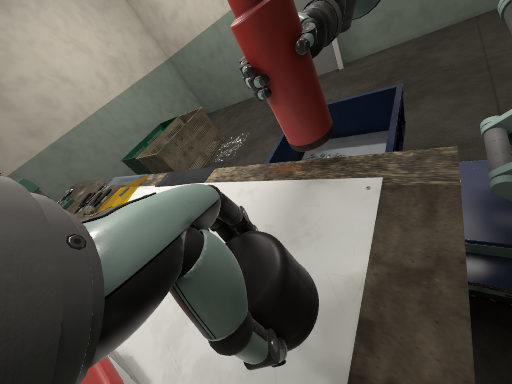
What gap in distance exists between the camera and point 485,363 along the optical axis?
1.977 feet

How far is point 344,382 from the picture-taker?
6.81 inches

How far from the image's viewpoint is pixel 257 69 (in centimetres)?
26.4

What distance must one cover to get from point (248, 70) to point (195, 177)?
387 millimetres

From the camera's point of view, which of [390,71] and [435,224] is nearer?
[435,224]

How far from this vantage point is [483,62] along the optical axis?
1381 mm

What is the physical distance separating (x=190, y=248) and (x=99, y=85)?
3.67m

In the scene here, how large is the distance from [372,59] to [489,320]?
238.9cm

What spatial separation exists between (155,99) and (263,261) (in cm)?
388.6

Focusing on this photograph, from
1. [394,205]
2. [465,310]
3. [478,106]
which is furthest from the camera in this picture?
[478,106]

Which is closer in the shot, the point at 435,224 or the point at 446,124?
the point at 435,224

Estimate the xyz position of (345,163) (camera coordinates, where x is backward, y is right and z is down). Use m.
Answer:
(-0.342, 0.145, -0.046)

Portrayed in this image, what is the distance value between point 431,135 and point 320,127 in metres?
1.29

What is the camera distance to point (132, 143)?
10.161 ft

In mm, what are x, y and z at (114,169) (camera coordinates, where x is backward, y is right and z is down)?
(-2925, -1961, -312)

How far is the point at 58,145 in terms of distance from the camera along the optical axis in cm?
248.5

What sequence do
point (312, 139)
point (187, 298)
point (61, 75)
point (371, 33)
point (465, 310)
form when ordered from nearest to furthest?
point (187, 298)
point (465, 310)
point (312, 139)
point (371, 33)
point (61, 75)

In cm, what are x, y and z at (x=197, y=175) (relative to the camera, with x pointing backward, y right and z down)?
(-59.2, -16.4, -4.6)

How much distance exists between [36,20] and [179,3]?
1588mm

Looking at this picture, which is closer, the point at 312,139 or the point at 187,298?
the point at 187,298

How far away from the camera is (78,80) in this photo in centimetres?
262.0

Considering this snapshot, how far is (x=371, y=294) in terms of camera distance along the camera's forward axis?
205 mm

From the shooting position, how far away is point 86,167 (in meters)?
2.69
